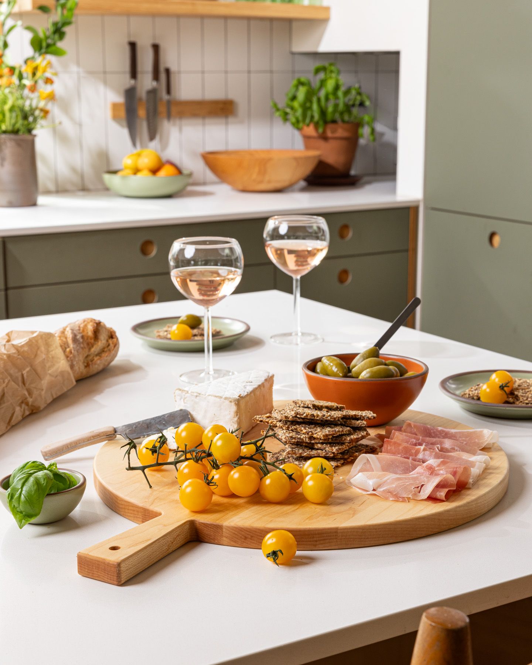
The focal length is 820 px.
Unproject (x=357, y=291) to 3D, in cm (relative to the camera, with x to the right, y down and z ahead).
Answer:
(35, -16, 314)

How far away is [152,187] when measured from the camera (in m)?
3.09

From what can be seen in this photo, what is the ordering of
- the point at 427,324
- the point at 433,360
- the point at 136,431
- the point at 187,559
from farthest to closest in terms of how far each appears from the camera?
the point at 427,324
the point at 433,360
the point at 136,431
the point at 187,559

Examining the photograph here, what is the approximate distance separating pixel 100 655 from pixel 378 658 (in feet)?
1.53

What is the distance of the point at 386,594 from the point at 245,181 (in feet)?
8.95

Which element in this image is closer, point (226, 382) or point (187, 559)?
point (187, 559)

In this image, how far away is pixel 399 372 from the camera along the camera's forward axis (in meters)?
1.05

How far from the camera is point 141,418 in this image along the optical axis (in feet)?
3.63

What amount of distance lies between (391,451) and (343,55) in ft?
10.5

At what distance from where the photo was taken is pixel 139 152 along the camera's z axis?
10.4 ft

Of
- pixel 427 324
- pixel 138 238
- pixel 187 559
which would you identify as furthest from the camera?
pixel 427 324

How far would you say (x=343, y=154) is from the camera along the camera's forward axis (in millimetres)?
3541

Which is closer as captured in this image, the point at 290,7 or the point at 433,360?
the point at 433,360

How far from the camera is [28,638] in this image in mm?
619

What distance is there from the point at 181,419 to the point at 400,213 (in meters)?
2.36

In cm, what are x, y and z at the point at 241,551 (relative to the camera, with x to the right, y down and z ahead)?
(-2, 20, 75)

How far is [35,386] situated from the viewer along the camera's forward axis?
113 centimetres

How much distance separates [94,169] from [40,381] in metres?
2.41

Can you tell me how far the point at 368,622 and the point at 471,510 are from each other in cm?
21

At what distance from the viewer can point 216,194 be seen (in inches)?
131

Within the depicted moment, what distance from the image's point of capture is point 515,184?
8.90 ft

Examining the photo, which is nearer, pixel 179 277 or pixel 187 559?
pixel 187 559

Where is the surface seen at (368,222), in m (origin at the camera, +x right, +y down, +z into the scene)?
(0.39, -0.42, 3.10)
